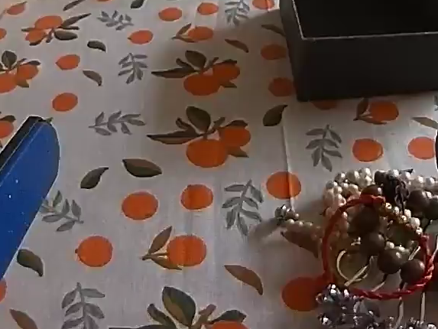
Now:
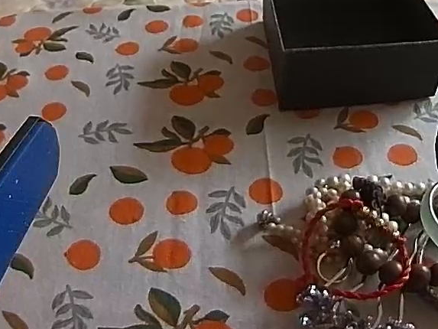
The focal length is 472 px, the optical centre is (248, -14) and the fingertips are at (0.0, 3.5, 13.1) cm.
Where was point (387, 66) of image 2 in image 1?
[408, 56]
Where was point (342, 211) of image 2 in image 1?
[363, 207]
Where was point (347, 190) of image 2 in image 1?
[368, 185]
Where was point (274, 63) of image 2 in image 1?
[291, 52]
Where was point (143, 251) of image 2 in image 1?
[157, 248]
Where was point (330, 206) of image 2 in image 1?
[351, 202]
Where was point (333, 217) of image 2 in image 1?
[354, 213]
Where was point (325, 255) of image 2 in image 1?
[345, 253]
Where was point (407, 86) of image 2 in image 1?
[427, 77]
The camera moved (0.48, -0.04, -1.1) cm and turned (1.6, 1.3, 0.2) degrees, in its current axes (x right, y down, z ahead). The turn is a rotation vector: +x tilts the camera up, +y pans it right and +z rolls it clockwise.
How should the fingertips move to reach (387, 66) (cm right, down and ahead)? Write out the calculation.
Match in image 1: (408, 56)
Lens distortion: too large to triangulate
Depth by eye ~ 32.5 cm
Right of the camera ~ 10.0 cm
Down from the camera ~ 5.8 cm
From the fingertips = (right, down, depth) - fingertips = (10.0, 5.8, 32.5) - (0.0, 3.5, 13.1) = (10.0, 2.3, 19.4) cm
Between the fingers? no
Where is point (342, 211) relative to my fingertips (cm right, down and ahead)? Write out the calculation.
Match in image 1: (363, 207)
Lens distortion: too large to triangulate
Depth by eye ~ 23.4 cm
Right of the camera ~ 5.1 cm
Down from the camera ~ 12.3 cm
From the fingertips = (right, down, depth) - fingertips = (5.1, 12.3, 23.4) - (0.0, 3.5, 13.1) = (5.1, 8.8, 10.3) cm
Between the fingers? no
